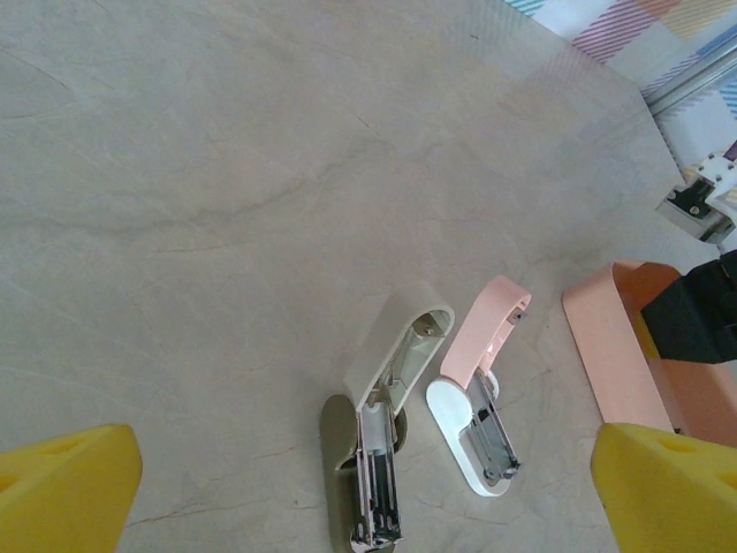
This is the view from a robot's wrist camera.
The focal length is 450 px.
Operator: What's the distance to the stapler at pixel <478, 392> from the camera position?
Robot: Roughly 8.8 in.
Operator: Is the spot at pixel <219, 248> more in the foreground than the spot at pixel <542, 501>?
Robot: yep
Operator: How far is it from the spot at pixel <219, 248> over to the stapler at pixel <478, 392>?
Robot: About 5.6 in, straight-line.
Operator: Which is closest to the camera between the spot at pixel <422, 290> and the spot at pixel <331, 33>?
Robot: I'd say the spot at pixel <422, 290>.
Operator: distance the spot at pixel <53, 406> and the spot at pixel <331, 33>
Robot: Around 10.9 in.
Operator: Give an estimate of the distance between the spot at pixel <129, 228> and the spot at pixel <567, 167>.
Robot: Approximately 15.8 in.
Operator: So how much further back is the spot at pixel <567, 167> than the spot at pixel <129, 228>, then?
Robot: Roughly 10.3 in.
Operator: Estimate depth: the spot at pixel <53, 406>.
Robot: 5.6 in.
